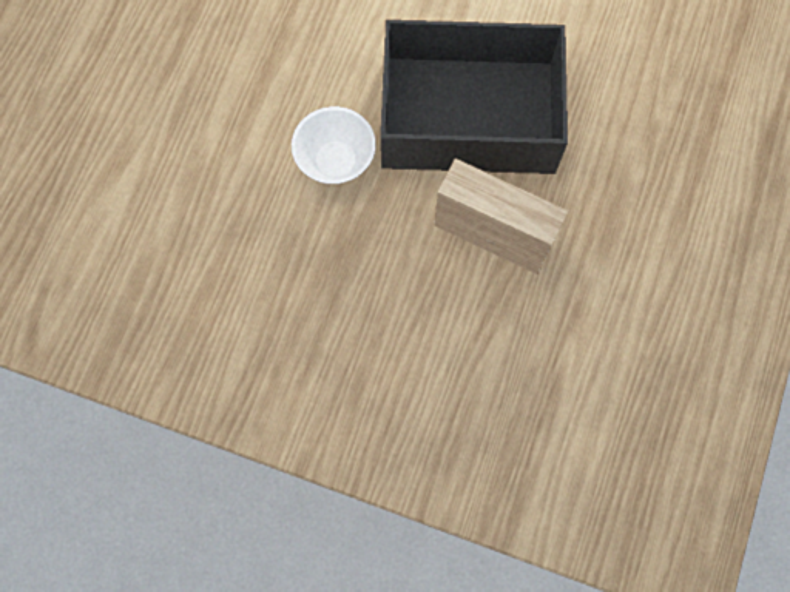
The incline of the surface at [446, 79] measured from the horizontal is 0 deg.
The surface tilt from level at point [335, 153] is 0 deg.
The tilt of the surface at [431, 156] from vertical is 0 deg.
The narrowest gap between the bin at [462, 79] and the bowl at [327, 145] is 0.006 metres.
